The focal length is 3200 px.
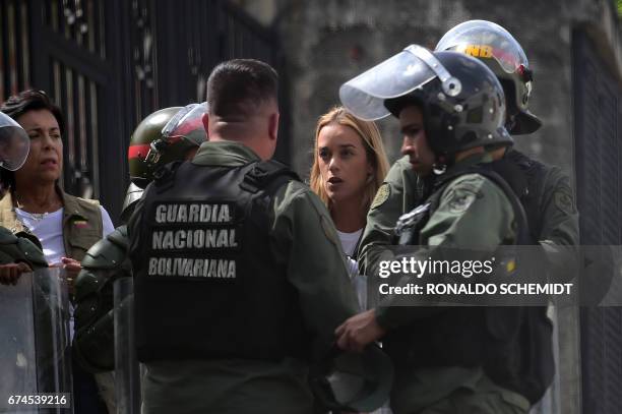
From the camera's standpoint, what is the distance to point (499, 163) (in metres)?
8.31

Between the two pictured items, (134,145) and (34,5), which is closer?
(134,145)

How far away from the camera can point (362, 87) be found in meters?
8.53

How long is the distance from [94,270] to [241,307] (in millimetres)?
1759

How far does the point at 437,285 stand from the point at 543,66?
1841 cm

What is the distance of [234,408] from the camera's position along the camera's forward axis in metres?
8.19

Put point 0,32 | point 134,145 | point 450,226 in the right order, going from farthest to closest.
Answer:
point 0,32 > point 134,145 > point 450,226

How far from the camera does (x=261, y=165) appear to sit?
328 inches

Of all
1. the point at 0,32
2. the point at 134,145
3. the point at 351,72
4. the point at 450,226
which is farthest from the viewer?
the point at 351,72

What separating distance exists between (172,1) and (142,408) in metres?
13.2

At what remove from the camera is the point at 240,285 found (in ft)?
26.9

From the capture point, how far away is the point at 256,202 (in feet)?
27.0

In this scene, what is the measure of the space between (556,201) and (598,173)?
2077 cm

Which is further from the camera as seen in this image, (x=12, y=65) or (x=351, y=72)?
(x=351, y=72)

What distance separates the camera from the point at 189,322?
831 cm

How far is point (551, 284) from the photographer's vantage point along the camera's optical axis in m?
8.62

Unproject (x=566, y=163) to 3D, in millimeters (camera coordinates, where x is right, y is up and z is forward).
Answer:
(2047, 350, 25609)

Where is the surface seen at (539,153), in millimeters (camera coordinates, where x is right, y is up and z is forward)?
(1806, 426, 25312)

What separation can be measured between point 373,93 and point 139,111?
39.1 ft

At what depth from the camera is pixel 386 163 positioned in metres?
11.7

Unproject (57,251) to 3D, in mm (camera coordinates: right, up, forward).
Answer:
(-919, -162, 11586)

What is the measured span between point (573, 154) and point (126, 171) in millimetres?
8089

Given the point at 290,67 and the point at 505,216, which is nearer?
the point at 505,216
